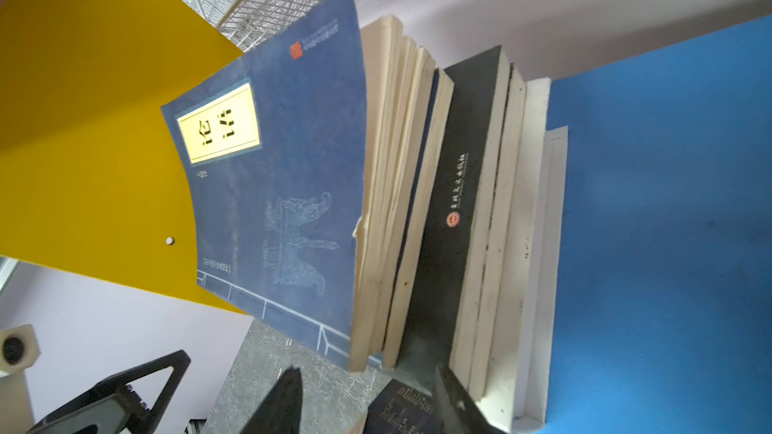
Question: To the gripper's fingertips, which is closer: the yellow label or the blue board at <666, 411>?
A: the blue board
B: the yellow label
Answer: A: the blue board

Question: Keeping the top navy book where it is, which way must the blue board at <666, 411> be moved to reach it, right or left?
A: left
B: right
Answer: A: left

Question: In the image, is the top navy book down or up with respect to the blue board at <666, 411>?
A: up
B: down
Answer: A: up

